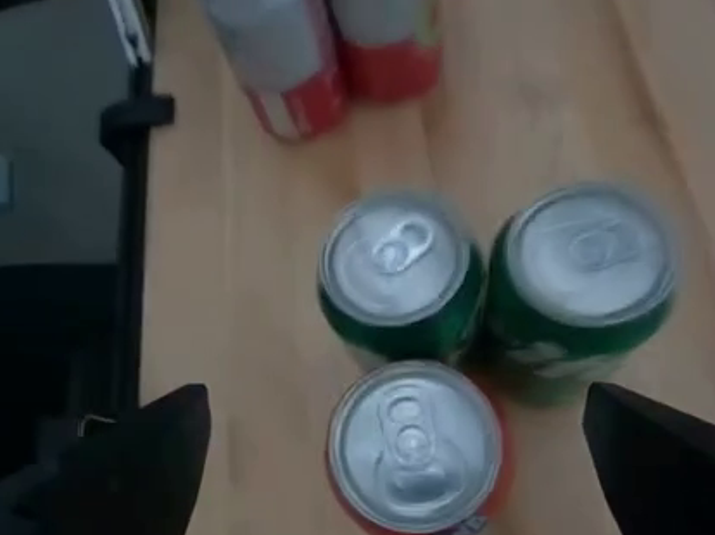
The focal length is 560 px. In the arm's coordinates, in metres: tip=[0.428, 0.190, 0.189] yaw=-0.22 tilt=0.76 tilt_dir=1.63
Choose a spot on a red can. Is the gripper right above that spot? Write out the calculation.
Red can: pixel (415, 459)
Spot straight below the gripper: (428, 451)
Error right in the image ~ -0.005 m
Error up in the image ~ -0.002 m
Image right, in the arm's axes = (cos(yaw), sin(yaw)) = (cos(-0.22), sin(-0.22)) = (0.976, -0.218)
Image up, in the arm's axes = (-sin(yaw), cos(yaw)) = (0.218, 0.976)
Move = error right * image right + error up * image up = -0.005 * (0.976, -0.218) + (-0.002) * (0.218, 0.976) = (-0.005, -0.001) m
Goal = tip + move = (0.428, 0.190) + (-0.005, -0.001) = (0.423, 0.189) m
Distance to move = sqrt((-0.005)**2 + (-0.001)**2) = 0.005 m
Lined up (within 0.02 m)? 0.005 < 0.02, so yes
